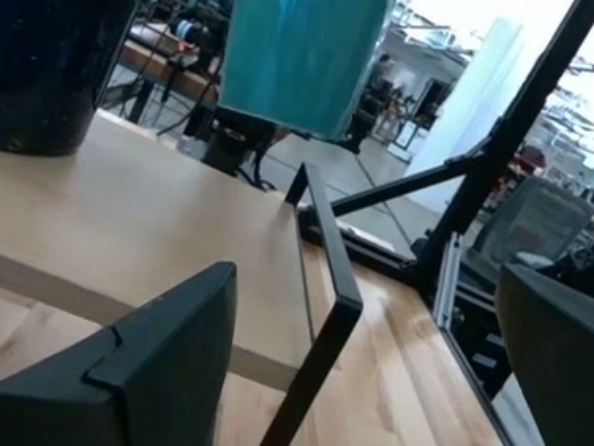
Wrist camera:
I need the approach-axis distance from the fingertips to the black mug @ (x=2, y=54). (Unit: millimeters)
roughly 123 mm
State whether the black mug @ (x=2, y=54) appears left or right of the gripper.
left
